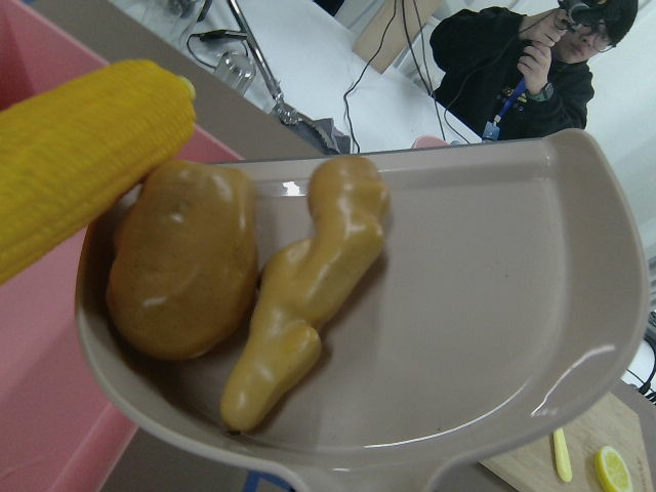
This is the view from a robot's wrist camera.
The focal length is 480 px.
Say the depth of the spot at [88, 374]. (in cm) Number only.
32.0
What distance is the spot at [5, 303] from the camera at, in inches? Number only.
12.3
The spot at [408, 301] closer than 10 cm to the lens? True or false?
False
